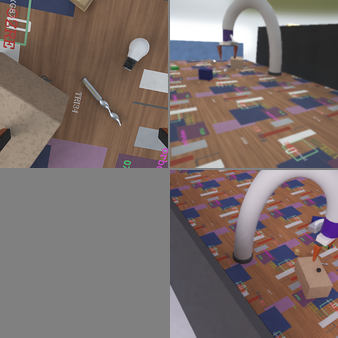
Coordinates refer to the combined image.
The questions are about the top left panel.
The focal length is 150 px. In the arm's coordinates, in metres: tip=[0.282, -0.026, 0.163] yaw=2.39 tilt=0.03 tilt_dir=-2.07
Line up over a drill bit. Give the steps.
Drill bit: at (99, 99)
Going straight down, the gripper lands at: (83, 101)
Error right in the image ≈ 0.018 m
Error up in the image ≈ 0.006 m
Image right, in the arm's axes = (cos(yaw), sin(yaw)) = (cos(2.39), sin(2.39)) = (-0.731, 0.683)
Image up, in the arm's axes = (-sin(yaw), cos(yaw)) = (-0.683, -0.731)
Move = error right × image right + error up × image up = 0.018 × (-0.731, 0.683) + 0.006 × (-0.683, -0.731) = (-0.017, 0.008) m
Goal = tip + move = (0.282, -0.026) + (-0.017, 0.008) = (0.265, -0.018) m
Distance to move = √((-0.017)² + 0.008²) = 0.019 m
Lined up before moving (within 0.02 m)? 0.019 < 0.02, so yes
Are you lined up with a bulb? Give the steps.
Bulb: at (136, 52)
Going straight down, the gripper lands at: (83, 101)
Error right in the image ≈ 0.051 m
Error up in the image ≈ 0.056 m
Image right, in the arm's axes = (cos(yaw), sin(yaw)) = (cos(2.39), sin(2.39)) = (-0.731, 0.683)
Image up, in the arm's axes = (-sin(yaw), cos(yaw)) = (-0.683, -0.731)
Move = error right × image right + error up × image up = 0.051 × (-0.731, 0.683) + 0.056 × (-0.683, -0.731) = (-0.076, -0.006) m
Goal = tip + move = (0.282, -0.026) + (-0.076, -0.006) = (0.206, -0.032) m
Distance to move = √((-0.076)² + (-0.006)²) = 0.076 m
Lined up (within 0.02 m)? 0.076 ≥ 0.02, so no
